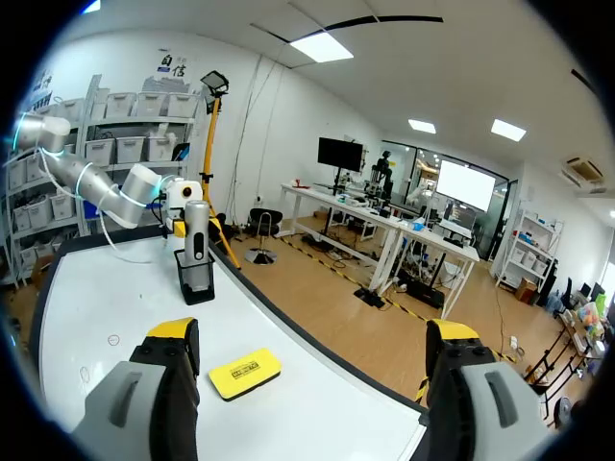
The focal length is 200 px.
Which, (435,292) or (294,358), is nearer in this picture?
(294,358)

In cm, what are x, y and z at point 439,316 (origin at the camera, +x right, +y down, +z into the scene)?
(130.3, 83.4, 166.0)

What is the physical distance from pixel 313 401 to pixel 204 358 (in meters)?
0.189

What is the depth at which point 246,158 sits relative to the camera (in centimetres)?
264.9

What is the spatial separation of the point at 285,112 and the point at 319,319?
2969mm

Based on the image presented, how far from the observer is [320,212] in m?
4.314

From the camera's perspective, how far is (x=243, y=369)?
9.41 inches

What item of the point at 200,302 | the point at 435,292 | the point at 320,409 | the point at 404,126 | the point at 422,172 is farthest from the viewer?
the point at 422,172

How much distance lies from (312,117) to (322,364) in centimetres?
377.2

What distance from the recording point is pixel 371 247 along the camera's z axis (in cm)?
328.5

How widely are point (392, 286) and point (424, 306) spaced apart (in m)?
0.452

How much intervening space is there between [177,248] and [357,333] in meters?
1.343

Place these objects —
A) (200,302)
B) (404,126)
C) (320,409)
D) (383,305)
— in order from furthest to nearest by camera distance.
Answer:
(404,126) > (383,305) > (200,302) > (320,409)

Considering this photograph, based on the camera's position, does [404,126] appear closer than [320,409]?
No

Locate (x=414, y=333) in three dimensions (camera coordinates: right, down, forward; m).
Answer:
(0.871, 0.842, 1.424)

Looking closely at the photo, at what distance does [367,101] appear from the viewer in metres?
3.401

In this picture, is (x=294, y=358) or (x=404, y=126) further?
(x=404, y=126)

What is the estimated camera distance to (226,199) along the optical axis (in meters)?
2.643

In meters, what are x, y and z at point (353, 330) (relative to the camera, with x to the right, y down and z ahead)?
(0.310, 0.733, 1.409)

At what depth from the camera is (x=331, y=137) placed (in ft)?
12.410

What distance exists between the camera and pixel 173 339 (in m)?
0.071

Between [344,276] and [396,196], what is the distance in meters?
3.817

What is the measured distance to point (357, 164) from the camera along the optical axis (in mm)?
2307
